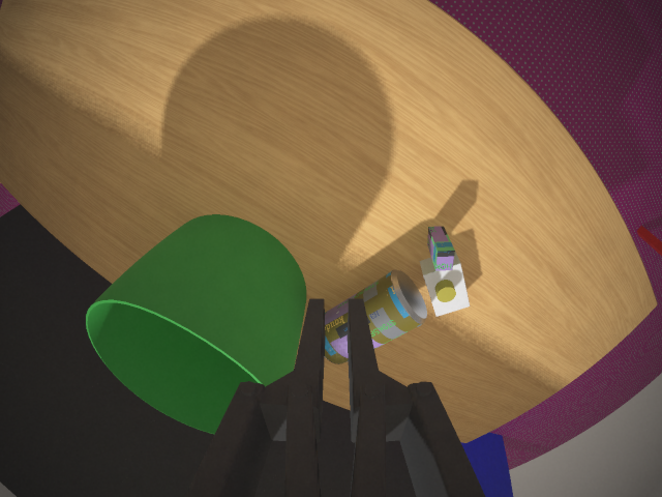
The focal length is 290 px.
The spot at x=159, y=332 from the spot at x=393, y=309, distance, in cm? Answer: ~30.2 centimetres
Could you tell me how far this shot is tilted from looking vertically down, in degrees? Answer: ~32°
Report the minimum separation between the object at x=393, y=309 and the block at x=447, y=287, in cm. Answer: ~0.8 centimetres
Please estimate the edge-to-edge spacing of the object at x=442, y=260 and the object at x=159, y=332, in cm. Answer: ~14.3 centimetres
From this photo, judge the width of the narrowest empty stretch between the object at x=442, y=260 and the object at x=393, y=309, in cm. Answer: ~3.9 centimetres
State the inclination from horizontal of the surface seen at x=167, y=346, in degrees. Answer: ~87°
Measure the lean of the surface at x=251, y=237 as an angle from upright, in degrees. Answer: ~4°
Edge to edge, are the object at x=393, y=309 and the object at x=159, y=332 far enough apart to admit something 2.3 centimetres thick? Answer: No
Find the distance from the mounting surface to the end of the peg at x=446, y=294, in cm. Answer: ~1.3 centimetres
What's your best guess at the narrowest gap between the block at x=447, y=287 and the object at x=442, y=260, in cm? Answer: ~1.2 centimetres
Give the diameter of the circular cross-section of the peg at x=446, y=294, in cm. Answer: ~2.1 centimetres
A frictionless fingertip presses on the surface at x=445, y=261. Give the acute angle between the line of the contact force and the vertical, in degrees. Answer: ~0°
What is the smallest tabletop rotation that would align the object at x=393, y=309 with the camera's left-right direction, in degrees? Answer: ~43°
